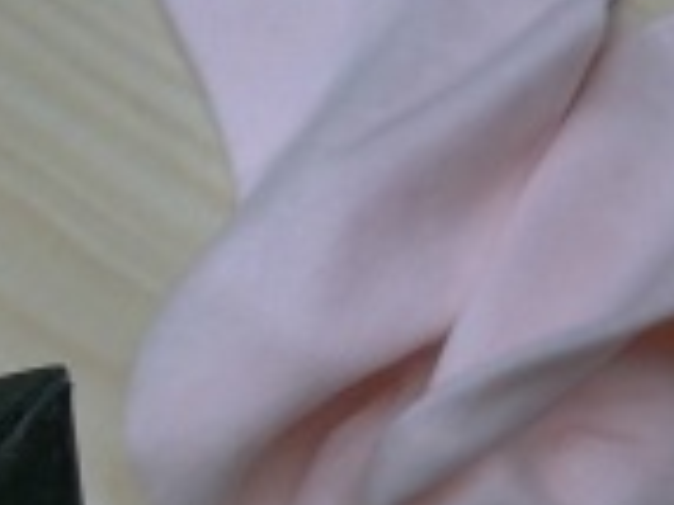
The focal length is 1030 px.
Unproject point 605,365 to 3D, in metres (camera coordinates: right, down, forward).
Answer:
(0.040, 0.017, 0.150)

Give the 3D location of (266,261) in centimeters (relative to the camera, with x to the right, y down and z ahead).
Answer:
(-1.1, 0.2, 16.3)

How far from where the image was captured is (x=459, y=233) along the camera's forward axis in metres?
0.17

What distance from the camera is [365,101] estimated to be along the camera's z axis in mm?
189

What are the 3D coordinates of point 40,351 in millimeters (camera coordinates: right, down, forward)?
(-53, 18, 191)

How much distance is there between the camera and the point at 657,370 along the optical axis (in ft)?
0.50

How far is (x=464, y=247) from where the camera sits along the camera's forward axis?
0.543ft

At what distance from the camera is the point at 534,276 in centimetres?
15.8

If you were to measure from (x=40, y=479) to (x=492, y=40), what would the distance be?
0.13 meters

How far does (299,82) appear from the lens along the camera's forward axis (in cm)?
20.1

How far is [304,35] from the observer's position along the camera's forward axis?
20.6cm

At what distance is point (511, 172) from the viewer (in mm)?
169

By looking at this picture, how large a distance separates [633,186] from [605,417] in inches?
1.52

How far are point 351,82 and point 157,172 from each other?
0.133 feet

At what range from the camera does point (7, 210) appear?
20.5 cm
